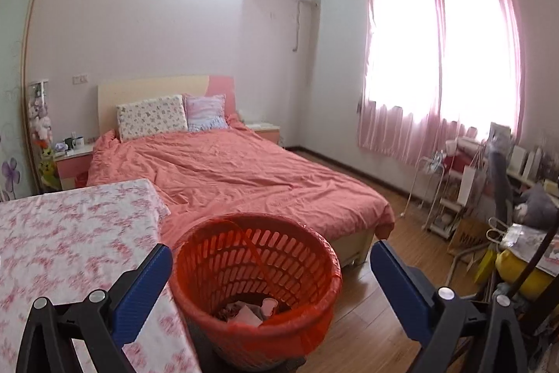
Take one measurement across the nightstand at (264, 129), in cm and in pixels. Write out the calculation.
Actual span ≈ 37.6 cm
Edge pixels: (249, 123), (279, 136)
Apparent span = √((279 - 249)² + (136 - 123)²) = 33 px
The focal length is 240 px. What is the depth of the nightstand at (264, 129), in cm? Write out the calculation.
Distance from the camera = focal length · actual span / apparent span = 240 · 37.6 / 33 = 273.5 cm
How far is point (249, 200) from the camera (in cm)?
102.5
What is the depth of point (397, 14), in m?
1.776
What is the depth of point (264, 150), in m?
1.777
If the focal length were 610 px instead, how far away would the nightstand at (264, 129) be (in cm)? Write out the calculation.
Distance from the camera = focal length · actual span / apparent span = 610 · 37.6 / 33 = 695.0 cm
